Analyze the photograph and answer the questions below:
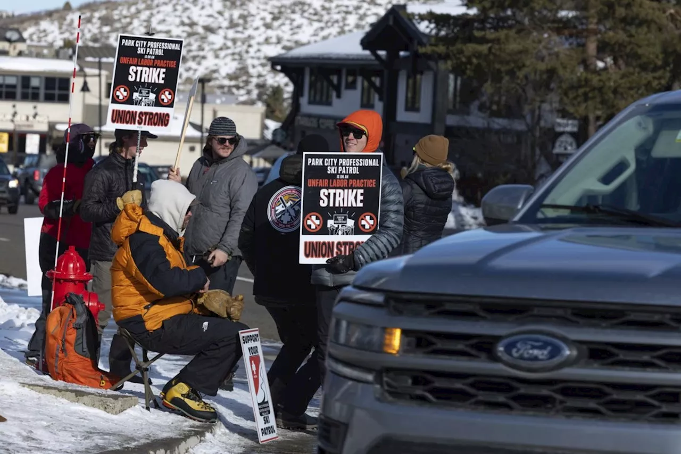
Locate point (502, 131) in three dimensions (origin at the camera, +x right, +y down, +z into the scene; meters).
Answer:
(5.79, -3.42, 79.49)

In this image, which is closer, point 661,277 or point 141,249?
point 661,277

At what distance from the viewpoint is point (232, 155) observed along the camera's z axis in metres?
16.0

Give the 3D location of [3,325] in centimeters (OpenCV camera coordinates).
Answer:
(-307, 90, 2026)

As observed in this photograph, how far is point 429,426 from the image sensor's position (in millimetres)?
6833

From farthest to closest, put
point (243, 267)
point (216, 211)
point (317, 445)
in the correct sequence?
point (243, 267)
point (216, 211)
point (317, 445)

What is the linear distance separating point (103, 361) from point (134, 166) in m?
1.92

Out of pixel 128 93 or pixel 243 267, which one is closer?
pixel 128 93

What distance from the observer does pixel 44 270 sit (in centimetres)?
1751

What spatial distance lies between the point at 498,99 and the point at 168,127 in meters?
60.2

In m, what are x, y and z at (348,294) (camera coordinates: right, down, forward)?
(0.03, 0.23, 7.66)

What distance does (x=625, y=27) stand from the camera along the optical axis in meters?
61.7

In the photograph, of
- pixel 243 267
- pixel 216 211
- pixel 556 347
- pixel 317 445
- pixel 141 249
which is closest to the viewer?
pixel 556 347

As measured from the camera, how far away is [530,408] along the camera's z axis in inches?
264

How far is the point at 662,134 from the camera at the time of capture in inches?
367

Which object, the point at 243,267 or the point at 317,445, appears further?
the point at 243,267

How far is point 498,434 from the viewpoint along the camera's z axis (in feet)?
21.8

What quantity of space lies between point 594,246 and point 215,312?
6.58 metres

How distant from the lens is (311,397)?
47.1 feet

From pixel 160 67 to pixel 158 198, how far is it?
3.43 metres

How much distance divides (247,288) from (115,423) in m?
19.4

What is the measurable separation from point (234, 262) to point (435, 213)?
1503 mm

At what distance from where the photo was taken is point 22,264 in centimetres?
3653
